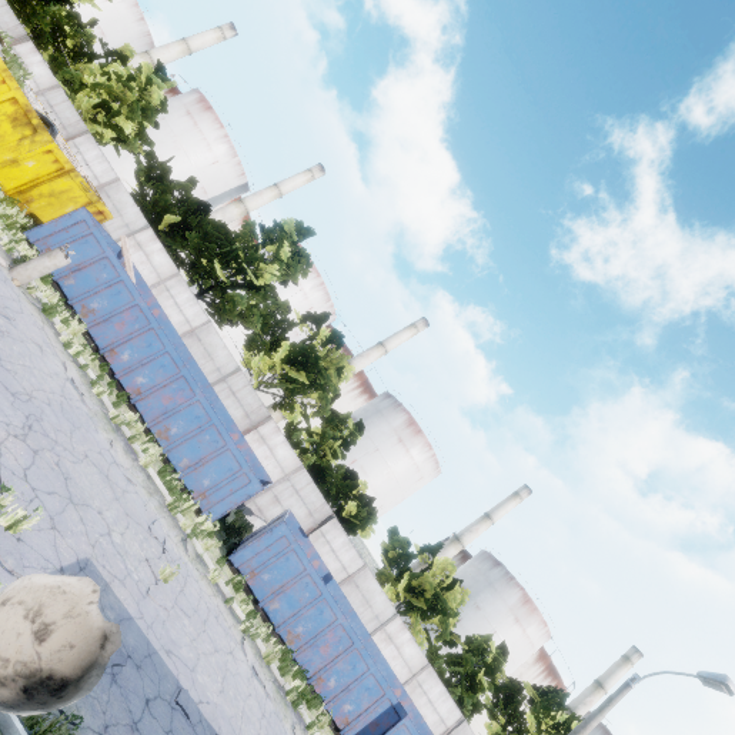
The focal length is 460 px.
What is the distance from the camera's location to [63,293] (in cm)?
1649

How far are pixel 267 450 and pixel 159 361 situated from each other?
816cm

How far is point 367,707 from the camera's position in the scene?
48.2 feet

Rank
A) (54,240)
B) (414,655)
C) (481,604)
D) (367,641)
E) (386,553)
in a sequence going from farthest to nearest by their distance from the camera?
(481,604), (386,553), (414,655), (367,641), (54,240)

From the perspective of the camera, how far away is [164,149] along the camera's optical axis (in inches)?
2272

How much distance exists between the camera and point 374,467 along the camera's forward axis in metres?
52.4

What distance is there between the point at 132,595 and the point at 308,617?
317 inches

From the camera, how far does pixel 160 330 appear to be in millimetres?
16442

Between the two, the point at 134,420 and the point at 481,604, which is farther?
the point at 481,604

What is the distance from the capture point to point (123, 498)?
36.1ft

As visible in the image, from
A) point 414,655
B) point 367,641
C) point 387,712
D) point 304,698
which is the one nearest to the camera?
point 304,698

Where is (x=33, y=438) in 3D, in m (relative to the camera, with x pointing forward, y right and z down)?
(8.98, -6.29, 1.39)

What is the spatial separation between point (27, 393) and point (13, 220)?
902 cm

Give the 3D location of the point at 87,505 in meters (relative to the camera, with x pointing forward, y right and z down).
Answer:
(9.23, -5.51, 2.77)

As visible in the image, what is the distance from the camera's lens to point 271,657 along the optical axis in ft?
42.3

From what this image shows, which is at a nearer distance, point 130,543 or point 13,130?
point 130,543

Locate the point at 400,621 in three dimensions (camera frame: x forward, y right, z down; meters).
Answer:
(21.84, 1.64, 12.63)

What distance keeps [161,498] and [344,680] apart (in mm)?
8538

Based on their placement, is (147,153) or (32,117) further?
(147,153)

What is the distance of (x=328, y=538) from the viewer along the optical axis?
22.1 meters

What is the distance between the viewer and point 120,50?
29970mm

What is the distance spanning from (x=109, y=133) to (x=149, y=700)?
28.9 m

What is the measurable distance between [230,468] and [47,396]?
20.7 ft
